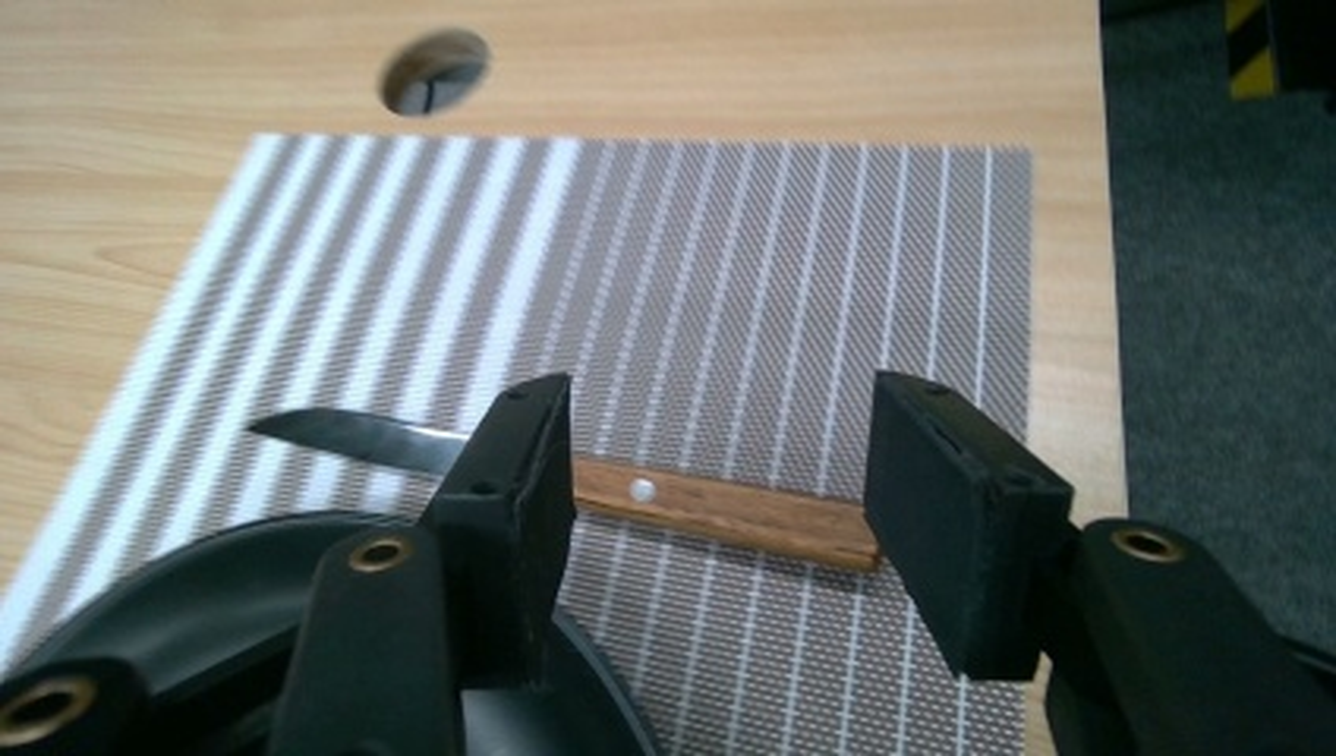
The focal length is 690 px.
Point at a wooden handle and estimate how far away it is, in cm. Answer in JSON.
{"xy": [795, 527], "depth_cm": 17.4}
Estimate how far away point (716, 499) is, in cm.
18.1
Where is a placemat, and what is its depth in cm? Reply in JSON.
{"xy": [716, 275], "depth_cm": 21.8}
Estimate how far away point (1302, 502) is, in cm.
73.5
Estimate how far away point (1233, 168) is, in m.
0.900
